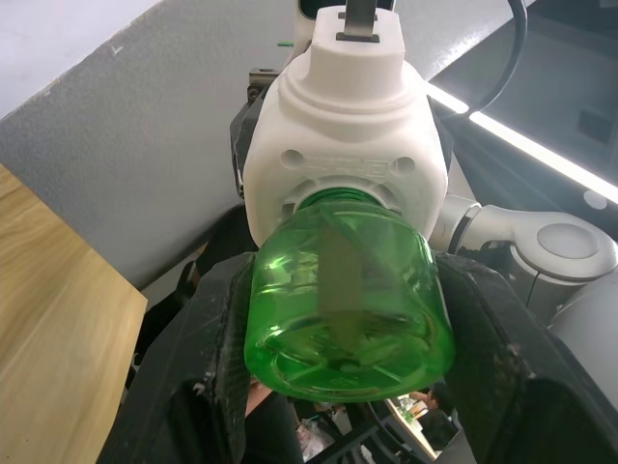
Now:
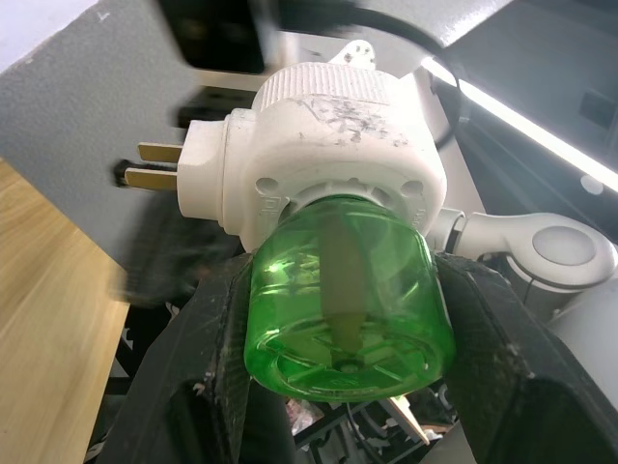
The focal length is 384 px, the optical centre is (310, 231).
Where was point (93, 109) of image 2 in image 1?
[105, 137]
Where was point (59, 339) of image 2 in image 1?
[76, 354]
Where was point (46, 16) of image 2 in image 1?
[65, 52]
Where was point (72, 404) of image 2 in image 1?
[89, 417]
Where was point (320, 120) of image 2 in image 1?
moved
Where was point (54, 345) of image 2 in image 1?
[71, 359]
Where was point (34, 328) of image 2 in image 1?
[52, 342]
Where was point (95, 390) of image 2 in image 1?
[110, 404]
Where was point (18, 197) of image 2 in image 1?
[37, 219]
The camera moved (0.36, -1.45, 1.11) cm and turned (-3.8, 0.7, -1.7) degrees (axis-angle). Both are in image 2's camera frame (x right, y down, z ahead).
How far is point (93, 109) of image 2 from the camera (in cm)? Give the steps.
Same point in image 1: (105, 137)
Lens distortion: small
Without the rotation = (105, 137) rotated by (3.8, -0.7, 1.7) degrees = (98, 102)
Parallax in y = 102 - 109 = -7 px, too small to triangulate
Estimated depth ≈ 59.8 cm
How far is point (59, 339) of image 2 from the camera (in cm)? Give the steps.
Same point in image 1: (76, 354)
Lens distortion: small
Without the rotation = (76, 354) rotated by (3.8, -0.7, 1.7) degrees = (71, 320)
Parallax in y = 320 - 339 = -19 px
Pixels from centre = 320 - 231 = 89 px
Depth = (focal length × move down - pixels from centre × move ahead) / parallax = (384 × (-1.45) - 89 × 1.11) / (-19) = (-556.8 - 98.79) / (-19) = -655.59 / (-19) = 34.5 cm
